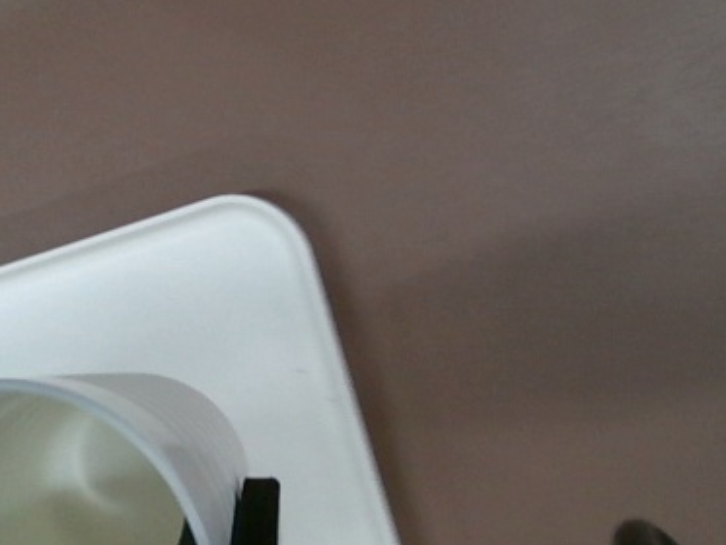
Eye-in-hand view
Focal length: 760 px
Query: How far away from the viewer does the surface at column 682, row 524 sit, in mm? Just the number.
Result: 305
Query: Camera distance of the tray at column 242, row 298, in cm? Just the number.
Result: 31.2
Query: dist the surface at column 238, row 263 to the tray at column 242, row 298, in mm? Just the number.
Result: 15
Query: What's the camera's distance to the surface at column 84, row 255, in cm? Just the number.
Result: 31.8
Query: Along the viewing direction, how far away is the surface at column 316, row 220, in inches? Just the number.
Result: 12.2
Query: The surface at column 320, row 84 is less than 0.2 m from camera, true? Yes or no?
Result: No
